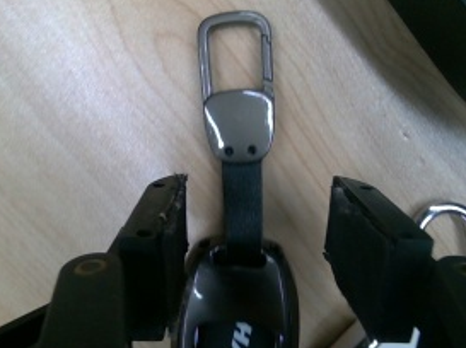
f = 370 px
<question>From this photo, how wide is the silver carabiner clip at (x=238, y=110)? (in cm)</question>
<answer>Approximately 2.1 centimeters</answer>
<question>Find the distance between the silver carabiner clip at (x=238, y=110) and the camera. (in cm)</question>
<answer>Approximately 9.2 centimeters</answer>
